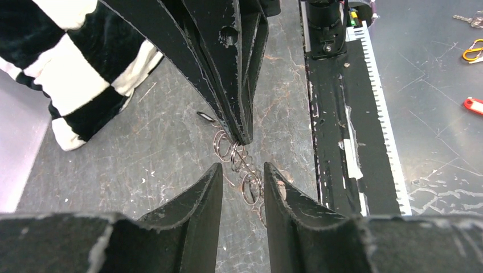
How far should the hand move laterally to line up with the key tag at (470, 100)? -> 14.4 in to the right or so.
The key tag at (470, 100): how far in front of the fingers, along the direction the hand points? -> Something like 8.4 in.
